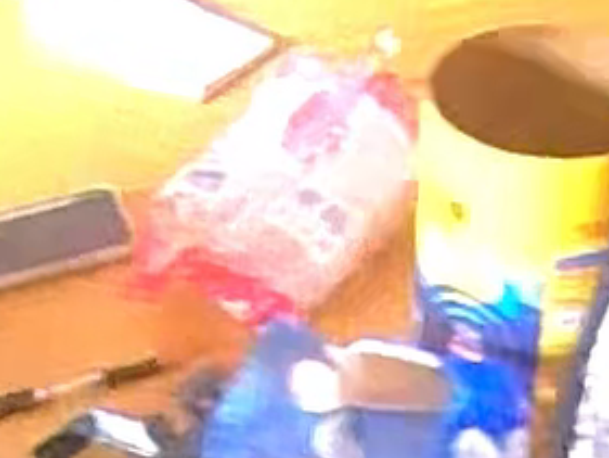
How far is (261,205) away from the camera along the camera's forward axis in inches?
36.81

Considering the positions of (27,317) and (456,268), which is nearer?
(456,268)

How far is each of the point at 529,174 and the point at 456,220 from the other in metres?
0.05

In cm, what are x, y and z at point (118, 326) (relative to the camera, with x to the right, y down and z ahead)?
(-12.4, 6.5, 96.7)

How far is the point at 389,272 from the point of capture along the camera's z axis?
987 millimetres

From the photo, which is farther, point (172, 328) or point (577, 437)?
point (172, 328)

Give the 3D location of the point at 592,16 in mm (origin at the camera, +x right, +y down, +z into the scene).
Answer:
(240, -177, 1250)

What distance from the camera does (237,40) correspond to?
3.898 ft

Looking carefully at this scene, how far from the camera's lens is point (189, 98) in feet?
3.99

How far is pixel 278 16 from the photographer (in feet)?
4.48

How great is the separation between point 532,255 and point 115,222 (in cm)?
29.7

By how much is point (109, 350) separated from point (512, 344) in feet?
0.89

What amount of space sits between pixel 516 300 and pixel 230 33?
17.38 inches

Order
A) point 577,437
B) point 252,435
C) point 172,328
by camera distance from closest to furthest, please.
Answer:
point 577,437 < point 252,435 < point 172,328

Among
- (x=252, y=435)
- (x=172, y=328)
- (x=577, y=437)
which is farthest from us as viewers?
(x=172, y=328)

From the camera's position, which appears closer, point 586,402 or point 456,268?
point 586,402

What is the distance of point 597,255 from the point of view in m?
0.80

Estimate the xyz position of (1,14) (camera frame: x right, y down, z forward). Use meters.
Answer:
(-0.262, -0.186, 1.250)

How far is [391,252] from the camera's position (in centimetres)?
99.3

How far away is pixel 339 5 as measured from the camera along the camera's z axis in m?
1.34

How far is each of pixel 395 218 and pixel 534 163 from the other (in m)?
0.20

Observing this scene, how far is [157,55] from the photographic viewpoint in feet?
4.02
